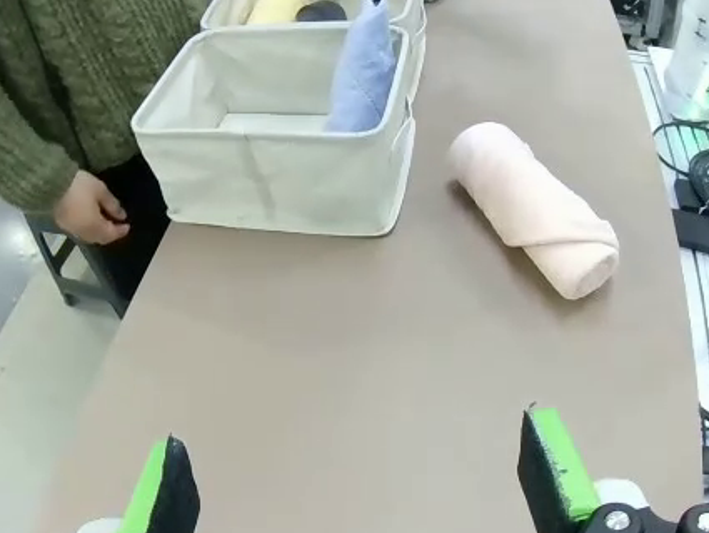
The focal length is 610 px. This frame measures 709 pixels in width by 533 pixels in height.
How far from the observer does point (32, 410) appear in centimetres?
152.6

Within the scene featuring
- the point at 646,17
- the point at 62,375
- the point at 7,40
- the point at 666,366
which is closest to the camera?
the point at 666,366

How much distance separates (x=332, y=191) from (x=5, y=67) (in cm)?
42.1

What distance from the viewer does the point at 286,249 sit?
26.16 inches

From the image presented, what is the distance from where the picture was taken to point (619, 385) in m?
0.528

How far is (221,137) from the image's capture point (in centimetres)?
58.7

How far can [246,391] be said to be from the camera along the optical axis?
21.99 inches

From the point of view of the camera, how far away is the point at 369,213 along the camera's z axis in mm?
637

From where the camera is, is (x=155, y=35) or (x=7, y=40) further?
(x=155, y=35)

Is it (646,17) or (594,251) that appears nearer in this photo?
(594,251)

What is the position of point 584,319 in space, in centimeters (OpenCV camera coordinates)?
(23.1, 5.3, 57.6)

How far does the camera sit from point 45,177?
609 millimetres

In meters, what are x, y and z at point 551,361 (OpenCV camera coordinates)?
(0.188, 0.089, 0.551)

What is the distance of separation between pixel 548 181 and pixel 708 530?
0.539 meters

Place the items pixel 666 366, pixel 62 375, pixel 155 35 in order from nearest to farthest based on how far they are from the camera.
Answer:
pixel 666 366, pixel 155 35, pixel 62 375

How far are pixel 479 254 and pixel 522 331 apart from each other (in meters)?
0.102

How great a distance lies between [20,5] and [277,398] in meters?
0.529

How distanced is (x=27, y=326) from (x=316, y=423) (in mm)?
1553

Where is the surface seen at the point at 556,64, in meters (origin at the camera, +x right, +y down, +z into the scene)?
(0.308, -0.300, 0.845)

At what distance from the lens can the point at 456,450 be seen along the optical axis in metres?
0.507

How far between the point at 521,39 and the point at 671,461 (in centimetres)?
67.5

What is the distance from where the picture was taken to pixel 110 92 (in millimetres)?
721
